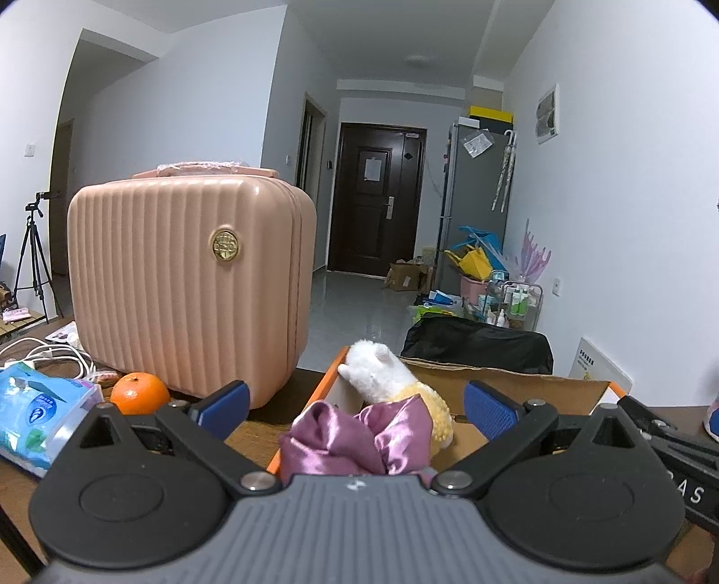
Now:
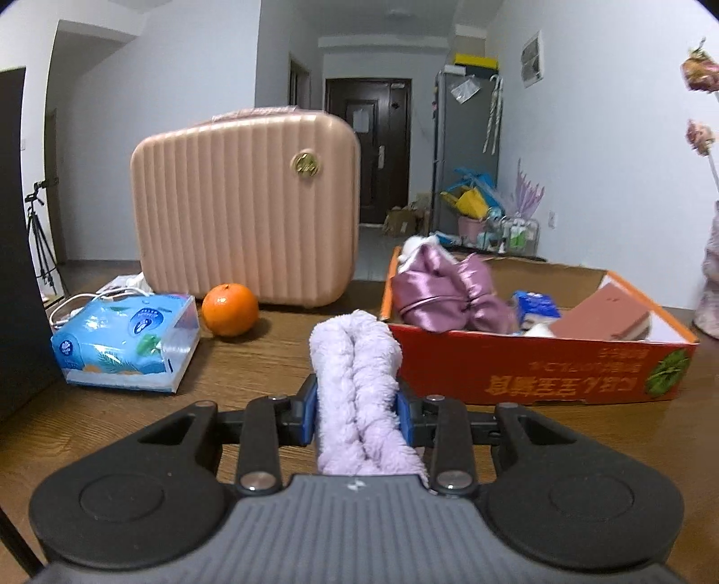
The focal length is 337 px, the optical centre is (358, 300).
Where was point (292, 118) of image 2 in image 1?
[216, 183]
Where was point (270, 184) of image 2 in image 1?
[187, 263]
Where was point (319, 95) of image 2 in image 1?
[333, 139]
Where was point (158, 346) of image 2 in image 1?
[43, 445]
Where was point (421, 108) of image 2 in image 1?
[433, 160]
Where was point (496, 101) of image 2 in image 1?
[508, 157]
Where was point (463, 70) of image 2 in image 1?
[477, 123]
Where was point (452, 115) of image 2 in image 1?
[463, 169]
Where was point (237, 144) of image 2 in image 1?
[156, 209]
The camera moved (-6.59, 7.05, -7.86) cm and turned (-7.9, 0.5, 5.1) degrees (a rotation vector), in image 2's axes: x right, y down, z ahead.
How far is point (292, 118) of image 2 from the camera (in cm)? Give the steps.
Match in image 1: (216, 183)
Lens distortion: too large to triangulate
Depth ≈ 32.2 cm
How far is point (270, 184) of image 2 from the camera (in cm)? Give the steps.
Match in image 1: (187, 263)
Lens distortion: too large to triangulate
Depth ≈ 35.1 cm
